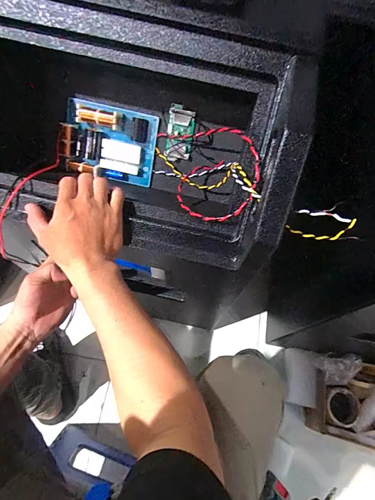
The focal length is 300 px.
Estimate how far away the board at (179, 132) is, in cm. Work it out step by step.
Edges: (181, 105), (174, 161)
True size ≈ 9.4 cm
Size in the image = √((181 − 174)² + (161 − 105)²) = 56 px
Distance from the camera = focal length × true size / size in the image = 300 × 9.4 / 56 = 50.4 cm
